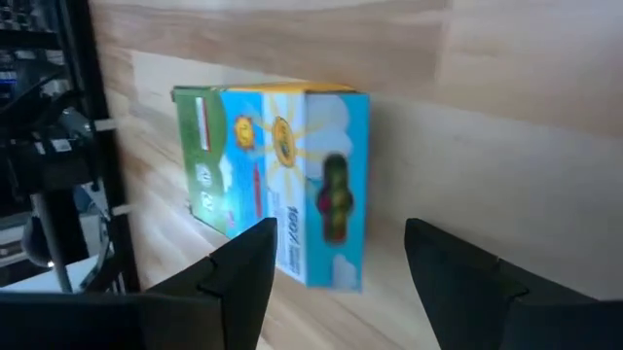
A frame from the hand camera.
> Is the gap between the fingertips and the box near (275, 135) smaller than 3 inches?
a. Yes b. No
a. Yes
